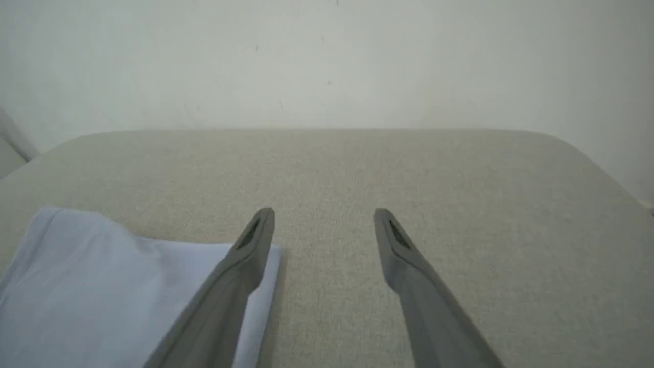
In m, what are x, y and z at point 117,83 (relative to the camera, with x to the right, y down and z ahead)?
(-0.567, -0.271, 0.670)

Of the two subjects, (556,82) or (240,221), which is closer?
(240,221)

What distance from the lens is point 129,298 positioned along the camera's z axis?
0.228 metres

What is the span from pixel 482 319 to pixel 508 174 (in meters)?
0.191

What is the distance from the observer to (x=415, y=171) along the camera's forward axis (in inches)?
12.58

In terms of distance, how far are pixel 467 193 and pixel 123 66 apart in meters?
0.825

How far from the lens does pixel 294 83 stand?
0.594 m

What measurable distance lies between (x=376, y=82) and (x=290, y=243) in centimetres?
44.3

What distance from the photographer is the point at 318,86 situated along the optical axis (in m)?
0.587

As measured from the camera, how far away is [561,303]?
189 millimetres

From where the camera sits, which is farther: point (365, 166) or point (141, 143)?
point (141, 143)

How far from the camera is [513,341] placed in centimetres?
17.7

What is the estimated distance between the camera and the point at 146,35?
57.0 centimetres

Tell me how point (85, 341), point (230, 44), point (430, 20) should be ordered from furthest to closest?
point (230, 44) → point (430, 20) → point (85, 341)

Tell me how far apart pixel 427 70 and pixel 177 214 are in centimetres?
52.6

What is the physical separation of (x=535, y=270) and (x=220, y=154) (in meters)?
0.411

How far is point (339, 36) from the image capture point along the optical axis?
0.510 metres

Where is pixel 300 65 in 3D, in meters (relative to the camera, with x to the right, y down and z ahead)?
(-0.055, -0.261, 0.561)

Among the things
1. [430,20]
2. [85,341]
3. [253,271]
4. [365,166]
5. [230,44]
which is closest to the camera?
[253,271]

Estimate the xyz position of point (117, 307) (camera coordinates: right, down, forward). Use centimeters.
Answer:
(-19.0, 11.5, 22.4)

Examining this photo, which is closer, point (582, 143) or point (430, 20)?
point (430, 20)

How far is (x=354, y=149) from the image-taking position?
374mm

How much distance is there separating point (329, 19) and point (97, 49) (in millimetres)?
595
